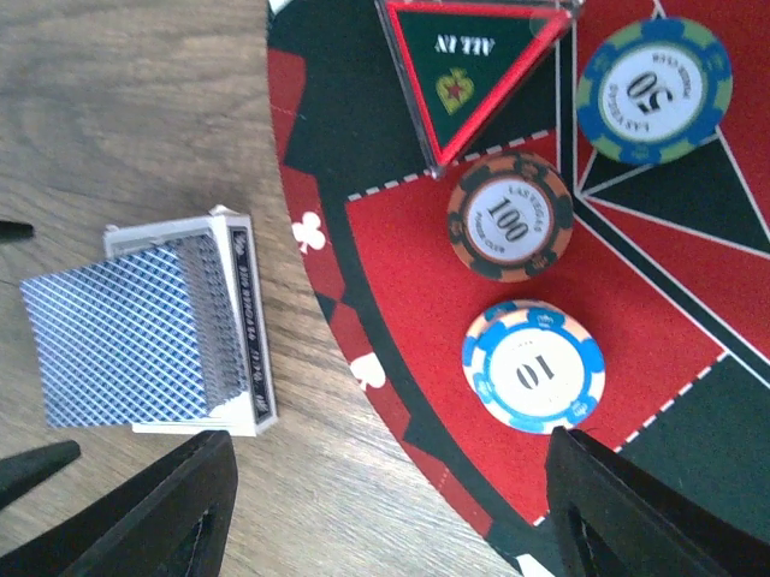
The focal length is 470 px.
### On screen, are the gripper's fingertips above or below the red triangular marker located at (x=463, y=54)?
The gripper's fingertips appear below the red triangular marker located at (x=463, y=54) in the picture.

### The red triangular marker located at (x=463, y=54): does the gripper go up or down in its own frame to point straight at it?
It's up in the gripper's frame.

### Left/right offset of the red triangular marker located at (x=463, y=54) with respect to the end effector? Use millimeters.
Roughly 24 millimeters to the right.

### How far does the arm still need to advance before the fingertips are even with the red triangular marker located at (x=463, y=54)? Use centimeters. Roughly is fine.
Approx. 10 centimeters.

